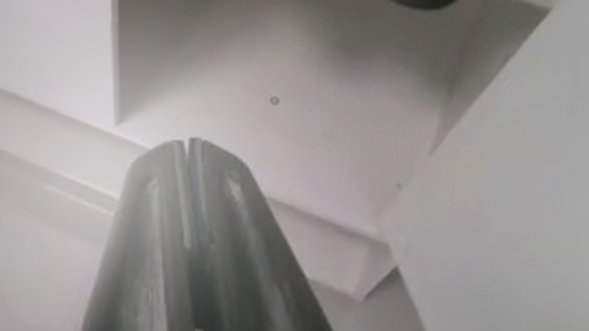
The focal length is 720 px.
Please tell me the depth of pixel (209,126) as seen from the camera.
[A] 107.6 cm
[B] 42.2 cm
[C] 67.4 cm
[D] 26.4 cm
C

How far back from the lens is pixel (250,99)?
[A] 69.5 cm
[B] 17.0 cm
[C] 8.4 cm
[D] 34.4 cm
A

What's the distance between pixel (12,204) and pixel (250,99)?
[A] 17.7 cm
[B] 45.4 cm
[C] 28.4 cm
C

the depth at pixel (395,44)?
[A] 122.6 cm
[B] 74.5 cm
B

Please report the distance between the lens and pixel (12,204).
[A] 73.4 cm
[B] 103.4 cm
A

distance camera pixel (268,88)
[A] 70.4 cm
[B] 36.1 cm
A

